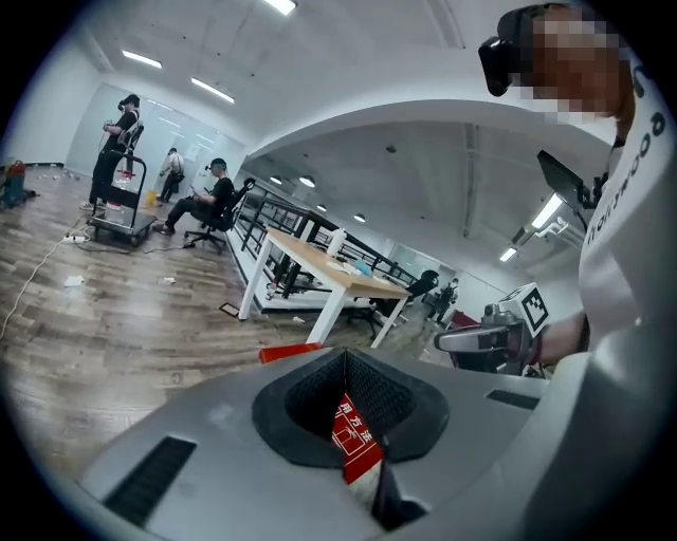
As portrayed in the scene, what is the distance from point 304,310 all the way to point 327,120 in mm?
2291

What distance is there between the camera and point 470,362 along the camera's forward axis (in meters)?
0.175

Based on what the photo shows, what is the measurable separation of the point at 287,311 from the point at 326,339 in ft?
1.592

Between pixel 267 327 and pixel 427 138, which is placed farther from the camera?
pixel 427 138

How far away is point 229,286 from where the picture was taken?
1.431 meters

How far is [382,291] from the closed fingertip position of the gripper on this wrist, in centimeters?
81.1

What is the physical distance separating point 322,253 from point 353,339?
3.735ft

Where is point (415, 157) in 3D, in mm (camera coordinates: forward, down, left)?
(2864, -2418, -1584)

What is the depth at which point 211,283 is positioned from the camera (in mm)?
1296

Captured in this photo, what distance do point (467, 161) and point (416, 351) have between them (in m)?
3.460

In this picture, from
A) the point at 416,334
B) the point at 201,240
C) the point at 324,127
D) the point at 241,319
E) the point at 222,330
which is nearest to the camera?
the point at 222,330

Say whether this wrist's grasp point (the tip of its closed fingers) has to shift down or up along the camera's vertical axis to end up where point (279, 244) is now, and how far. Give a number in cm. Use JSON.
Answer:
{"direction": "up", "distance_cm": 20.4}

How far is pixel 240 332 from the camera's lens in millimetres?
1010

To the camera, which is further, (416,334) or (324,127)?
(416,334)

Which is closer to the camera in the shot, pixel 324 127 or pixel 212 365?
pixel 212 365

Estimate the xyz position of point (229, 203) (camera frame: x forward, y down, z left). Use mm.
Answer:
(1848, -916, 1546)

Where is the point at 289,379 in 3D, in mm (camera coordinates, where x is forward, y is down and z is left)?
(67, 54, 25)

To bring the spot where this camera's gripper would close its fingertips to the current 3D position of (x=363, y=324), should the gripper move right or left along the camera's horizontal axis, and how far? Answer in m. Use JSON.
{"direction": "right", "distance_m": 0.301}

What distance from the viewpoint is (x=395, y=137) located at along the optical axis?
2.585 meters

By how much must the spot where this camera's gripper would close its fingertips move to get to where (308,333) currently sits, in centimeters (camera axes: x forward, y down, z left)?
(132.3, 54.7, 32.0)

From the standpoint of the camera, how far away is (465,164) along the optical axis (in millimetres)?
2237

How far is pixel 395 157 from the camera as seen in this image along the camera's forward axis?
3178mm

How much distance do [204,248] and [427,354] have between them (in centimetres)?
373.2

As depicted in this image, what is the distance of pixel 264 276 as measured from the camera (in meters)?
1.776

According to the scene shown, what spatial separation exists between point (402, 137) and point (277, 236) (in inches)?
127.47

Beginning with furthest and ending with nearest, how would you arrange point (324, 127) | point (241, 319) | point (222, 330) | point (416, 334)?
1. point (416, 334)
2. point (324, 127)
3. point (241, 319)
4. point (222, 330)

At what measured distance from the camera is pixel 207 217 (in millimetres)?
1669
